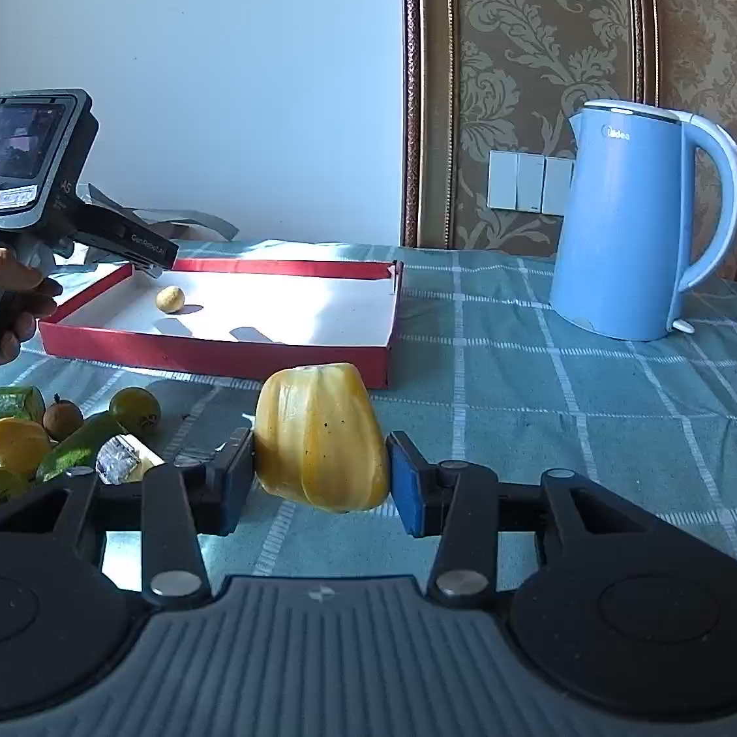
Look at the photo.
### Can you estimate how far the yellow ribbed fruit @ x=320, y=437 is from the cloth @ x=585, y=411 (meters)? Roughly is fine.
Around 0.28 meters, point to point.

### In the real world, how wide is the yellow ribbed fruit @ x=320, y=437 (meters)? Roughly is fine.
About 0.03 meters.

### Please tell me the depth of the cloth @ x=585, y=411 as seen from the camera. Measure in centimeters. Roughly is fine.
The camera is 32 centimeters from the cloth @ x=585, y=411.

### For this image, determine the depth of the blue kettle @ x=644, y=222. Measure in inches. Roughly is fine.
The blue kettle @ x=644, y=222 sits about 15 inches away.

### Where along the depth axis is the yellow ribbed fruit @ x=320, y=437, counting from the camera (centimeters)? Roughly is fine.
I'd estimate 12 centimeters.

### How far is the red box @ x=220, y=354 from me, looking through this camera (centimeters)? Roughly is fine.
The red box @ x=220, y=354 sits about 36 centimeters away.

